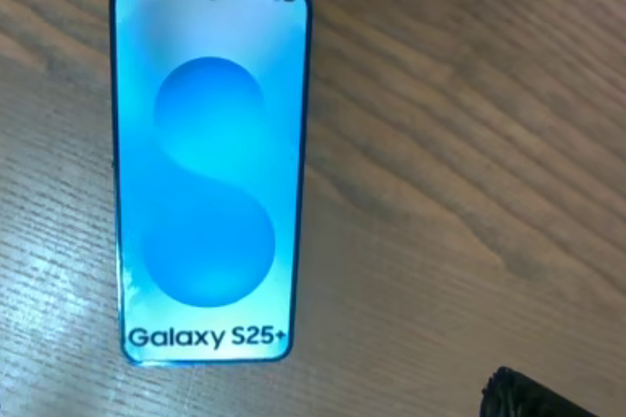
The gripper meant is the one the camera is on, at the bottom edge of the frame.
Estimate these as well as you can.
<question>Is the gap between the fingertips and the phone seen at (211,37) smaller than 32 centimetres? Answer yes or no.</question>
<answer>Yes</answer>
